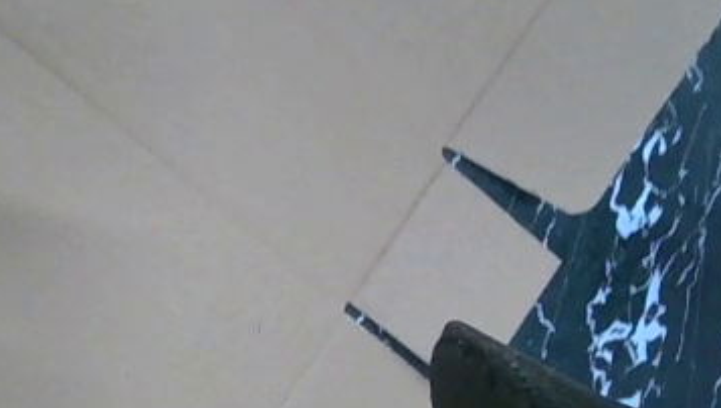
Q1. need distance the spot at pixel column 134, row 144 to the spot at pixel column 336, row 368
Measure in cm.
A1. 10 cm

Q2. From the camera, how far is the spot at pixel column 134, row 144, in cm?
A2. 22 cm

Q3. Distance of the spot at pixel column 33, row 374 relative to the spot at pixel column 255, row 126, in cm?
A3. 9 cm

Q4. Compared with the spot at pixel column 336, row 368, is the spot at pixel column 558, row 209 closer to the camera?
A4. no

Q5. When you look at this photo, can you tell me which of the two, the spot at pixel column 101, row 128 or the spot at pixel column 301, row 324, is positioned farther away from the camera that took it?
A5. the spot at pixel column 301, row 324

